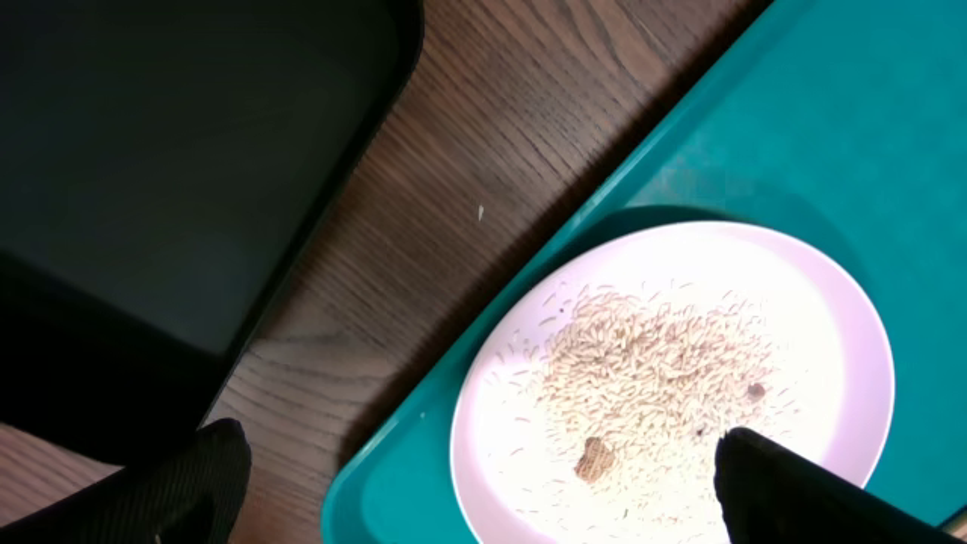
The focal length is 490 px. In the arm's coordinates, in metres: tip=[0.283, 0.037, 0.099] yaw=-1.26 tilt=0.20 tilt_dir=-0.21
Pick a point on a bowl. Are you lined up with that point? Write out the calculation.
Bowl: at (741, 257)
Where the gripper would land: (456, 281)
Gap right in the image ≈ 0.112 m
Gap up in the image ≈ 0.011 m
Image right, in the arm's axes = (cos(yaw), sin(yaw)) = (cos(-1.26), sin(-1.26)) = (0.306, -0.952)
Image up, in the arm's axes = (-sin(yaw), cos(yaw)) = (0.952, 0.306)
Move = gap right × image right + gap up × image up = 0.112 × (0.306, -0.952) + 0.011 × (0.952, 0.306) = (0.045, -0.103) m
New position = tip + move = (0.283, 0.037) + (0.045, -0.103) = (0.328, -0.066) m
Length of the move = √(0.045² + (-0.103)²) = 0.112 m
Lined up (within 0.02 m)? 0.112 ≥ 0.02, so no
